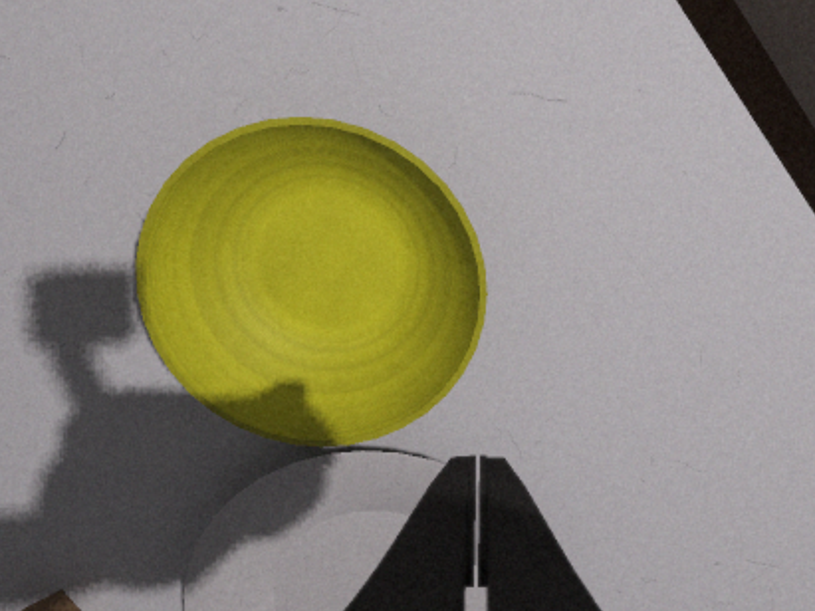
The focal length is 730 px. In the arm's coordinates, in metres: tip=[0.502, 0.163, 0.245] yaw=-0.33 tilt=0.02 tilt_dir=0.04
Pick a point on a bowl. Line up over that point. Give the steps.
Bowl: at (312, 282)
Going straight down, the gripper lands at: (475, 245)
Offset right in the image ~ -0.074 m
Offset up in the image ~ -0.030 m
Image right, in the arm's axes = (cos(yaw), sin(yaw)) = (cos(-0.33), sin(-0.33)) = (0.946, -0.324)
Image up, in the arm's axes = (-sin(yaw), cos(yaw)) = (0.324, 0.946)
Move = offset right * image right + offset up * image up = -0.074 * (0.946, -0.324) + (-0.030) * (0.324, 0.946) = (-0.080, -0.004) m
New position = tip + move = (0.502, 0.163) + (-0.080, -0.004) = (0.422, 0.159) m
Distance to move = sqrt((-0.080)**2 + (-0.004)**2) = 0.080 m
Lined up already (within 0.02 m)? 0.080 >= 0.02, so no
